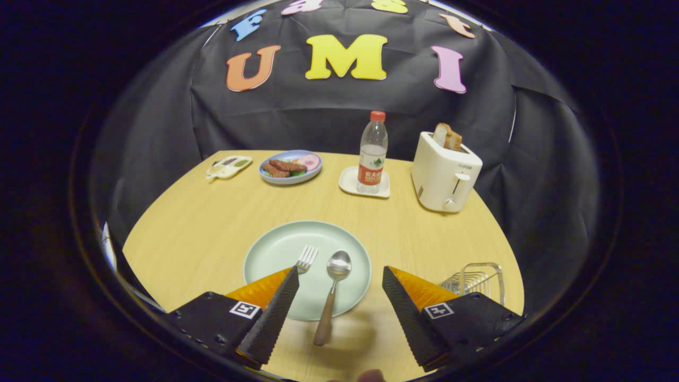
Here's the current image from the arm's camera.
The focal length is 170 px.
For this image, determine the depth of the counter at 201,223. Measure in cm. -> 30.9 cm or so.
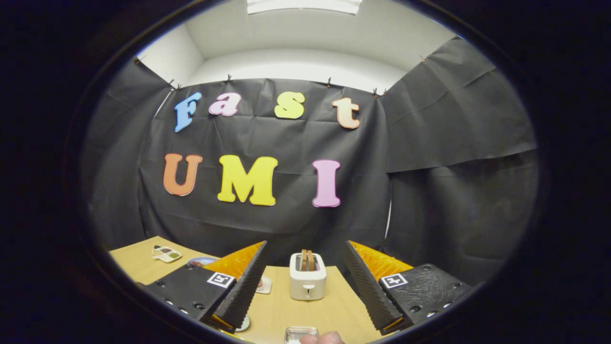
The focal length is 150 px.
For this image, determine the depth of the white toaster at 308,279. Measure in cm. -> 35.5 cm or so.
